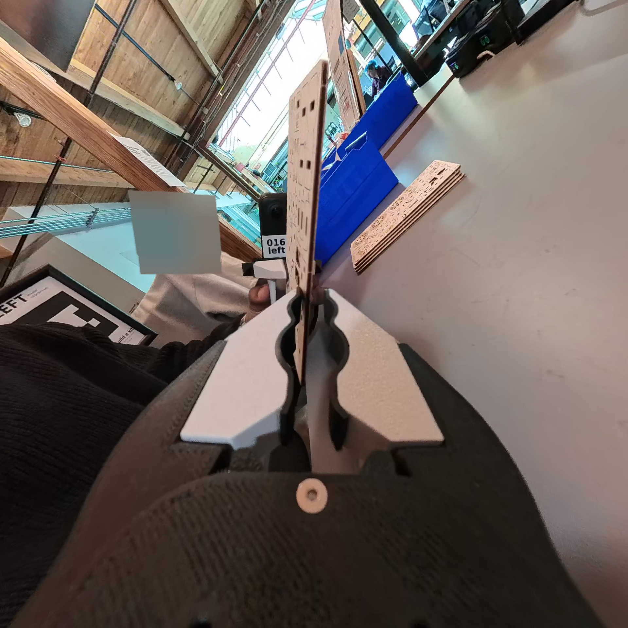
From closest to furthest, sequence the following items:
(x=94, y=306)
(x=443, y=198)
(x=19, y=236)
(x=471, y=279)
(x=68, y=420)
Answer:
(x=471, y=279) → (x=68, y=420) → (x=443, y=198) → (x=94, y=306) → (x=19, y=236)

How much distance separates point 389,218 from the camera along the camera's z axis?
1.229ft

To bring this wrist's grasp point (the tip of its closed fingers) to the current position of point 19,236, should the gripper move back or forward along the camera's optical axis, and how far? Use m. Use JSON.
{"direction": "forward", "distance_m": 3.337}

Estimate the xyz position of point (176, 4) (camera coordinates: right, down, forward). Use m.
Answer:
(-1.726, -3.888, 3.306)

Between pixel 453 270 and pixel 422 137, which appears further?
pixel 422 137

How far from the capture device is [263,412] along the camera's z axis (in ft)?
0.23

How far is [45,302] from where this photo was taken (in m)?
0.64

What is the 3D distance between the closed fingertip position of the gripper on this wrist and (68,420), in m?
0.28

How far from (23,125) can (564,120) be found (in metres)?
4.31

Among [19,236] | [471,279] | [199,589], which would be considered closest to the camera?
[199,589]

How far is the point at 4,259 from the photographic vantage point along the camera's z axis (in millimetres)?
3471

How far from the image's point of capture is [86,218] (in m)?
3.86

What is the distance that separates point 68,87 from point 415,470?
4507 mm

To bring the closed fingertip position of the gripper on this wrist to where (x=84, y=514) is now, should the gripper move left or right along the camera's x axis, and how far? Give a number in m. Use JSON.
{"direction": "left", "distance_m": 0.044}

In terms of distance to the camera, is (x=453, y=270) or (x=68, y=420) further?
(x=68, y=420)

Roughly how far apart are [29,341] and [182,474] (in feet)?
1.27

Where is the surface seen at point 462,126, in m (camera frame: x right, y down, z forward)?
(0.229, -0.289, 0.405)

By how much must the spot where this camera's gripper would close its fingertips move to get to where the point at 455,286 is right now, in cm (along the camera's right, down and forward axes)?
(11.0, -0.7, 5.1)

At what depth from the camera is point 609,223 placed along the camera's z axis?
0.461 feet

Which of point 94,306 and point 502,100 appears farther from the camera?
point 94,306

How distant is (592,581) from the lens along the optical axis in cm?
7.9

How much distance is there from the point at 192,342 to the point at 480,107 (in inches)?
23.13

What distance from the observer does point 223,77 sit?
4824 millimetres

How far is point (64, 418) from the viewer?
0.25m

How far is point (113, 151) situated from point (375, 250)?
2.07m

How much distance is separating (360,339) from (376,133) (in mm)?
969

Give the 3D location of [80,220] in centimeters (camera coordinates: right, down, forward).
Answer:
(-332.3, -133.6, 375.7)
